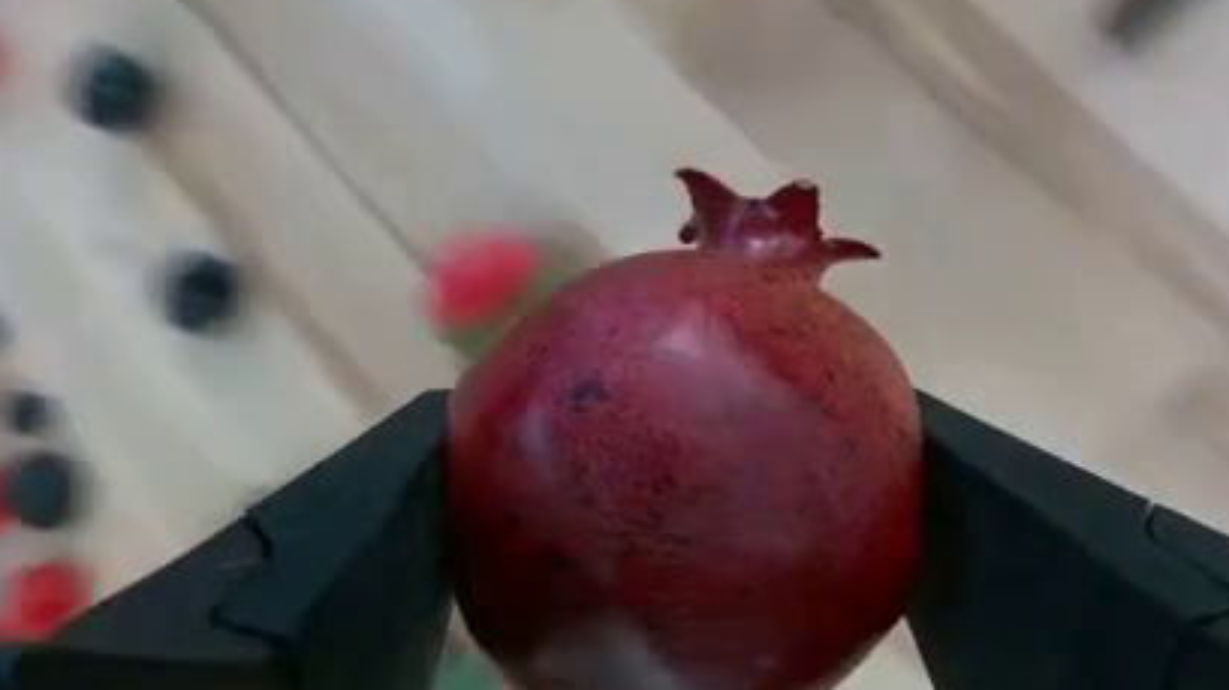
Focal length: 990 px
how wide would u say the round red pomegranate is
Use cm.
4.4 cm

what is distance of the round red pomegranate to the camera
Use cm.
7.7 cm

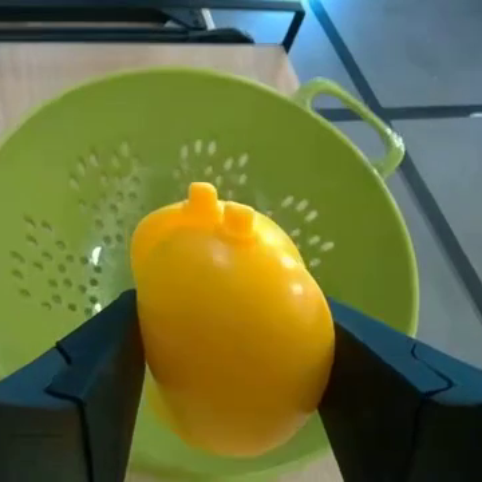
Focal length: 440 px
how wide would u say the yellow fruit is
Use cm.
3.7 cm

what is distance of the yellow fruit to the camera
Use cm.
8.0 cm

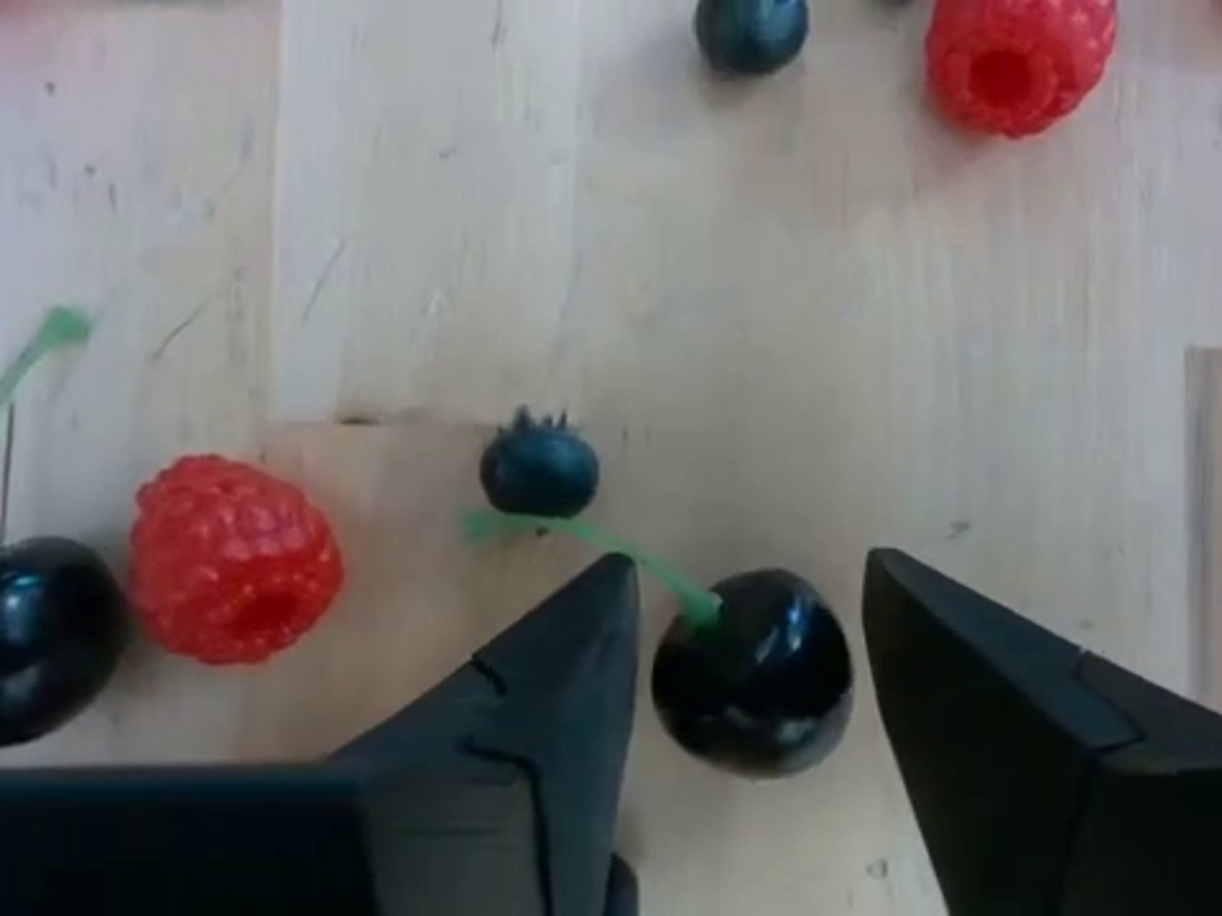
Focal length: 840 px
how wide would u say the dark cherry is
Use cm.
2.4 cm

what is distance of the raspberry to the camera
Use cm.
9.6 cm

